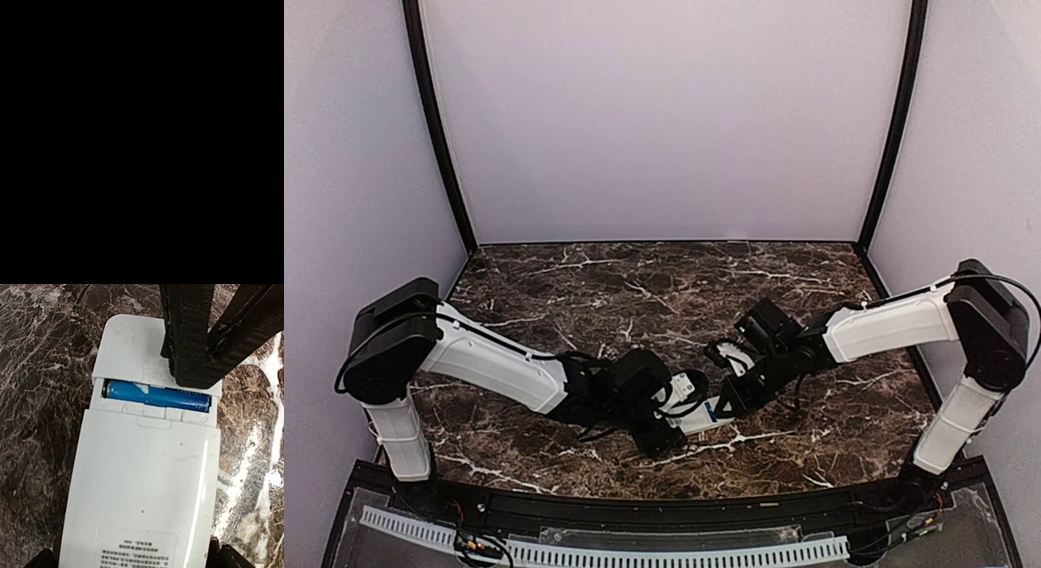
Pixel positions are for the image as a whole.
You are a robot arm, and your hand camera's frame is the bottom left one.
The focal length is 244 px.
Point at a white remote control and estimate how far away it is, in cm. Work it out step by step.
Pixel: (144, 482)
Edge pixels: (75, 455), (216, 476)
Apparent span = √((216 - 75)² + (476 - 455)²) = 143 px
Real span ≈ 5.3 cm
Depth = focal length × real span / apparent span = 244 × 5.3 / 143 = 9.0 cm
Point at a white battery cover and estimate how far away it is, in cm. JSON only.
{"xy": [130, 346], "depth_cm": 9.9}
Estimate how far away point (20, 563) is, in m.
0.10
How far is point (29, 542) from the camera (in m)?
0.10
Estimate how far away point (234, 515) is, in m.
0.10
